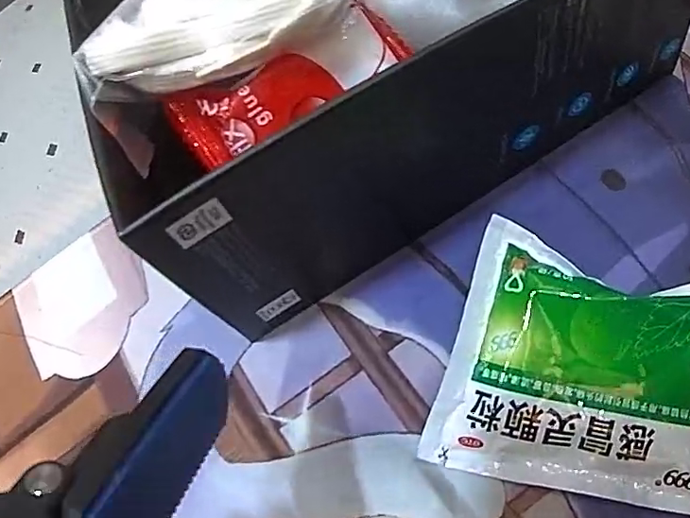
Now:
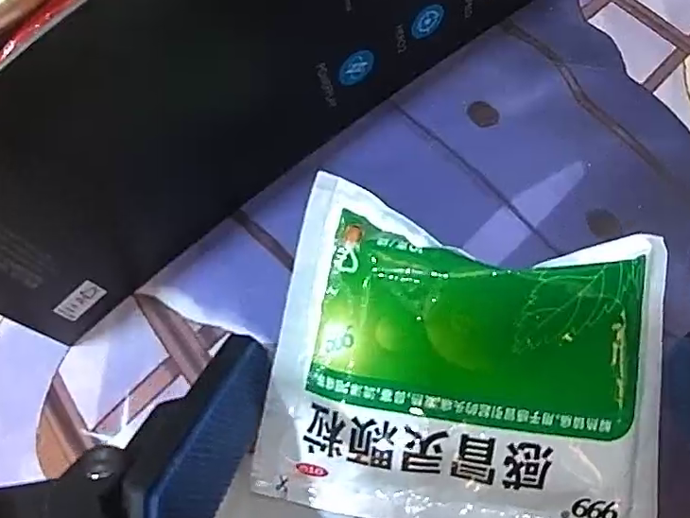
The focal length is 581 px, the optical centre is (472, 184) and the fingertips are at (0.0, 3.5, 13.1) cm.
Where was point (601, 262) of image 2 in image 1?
out of view
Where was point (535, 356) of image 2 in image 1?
[649, 360]
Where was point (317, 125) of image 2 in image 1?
[488, 178]
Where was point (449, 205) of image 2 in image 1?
[589, 248]
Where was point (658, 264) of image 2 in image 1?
out of view
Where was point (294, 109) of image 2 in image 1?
[473, 166]
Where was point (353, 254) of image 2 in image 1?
[518, 278]
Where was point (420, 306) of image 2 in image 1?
[567, 320]
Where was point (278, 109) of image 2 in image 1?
[462, 165]
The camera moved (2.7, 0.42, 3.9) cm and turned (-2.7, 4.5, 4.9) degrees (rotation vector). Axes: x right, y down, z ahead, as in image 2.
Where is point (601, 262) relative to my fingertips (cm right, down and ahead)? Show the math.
Match in image 1: out of view, so can't triangulate
Estimated depth ~ 11.9 cm
Right of the camera = (x - centre x) * depth / focal length = (601 - 472) * 11.9 / 581 = 2.6 cm
Down from the camera = (y - centre y) * depth / focal length = (262 - 184) * 11.9 / 581 = 1.6 cm
Offset = (right, down, depth) - fingertips = (2.6, 1.6, 11.9) - (0.0, 3.5, 13.1) = (2.6, -1.9, -1.2) cm
Between the fingers? no
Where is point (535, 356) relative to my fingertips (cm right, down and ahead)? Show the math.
Match in image 1: (649, 360)
Lens distortion: too large to triangulate
Estimated depth ~ 10.9 cm
Right of the camera = (x - centre x) * depth / focal length = (535 - 472) * 10.9 / 581 = 1.2 cm
Down from the camera = (y - centre y) * depth / focal length = (356 - 184) * 10.9 / 581 = 3.2 cm
Offset = (right, down, depth) - fingertips = (1.2, 3.2, 10.9) - (0.0, 3.5, 13.1) = (1.2, -0.3, -2.2) cm
Between the fingers? yes
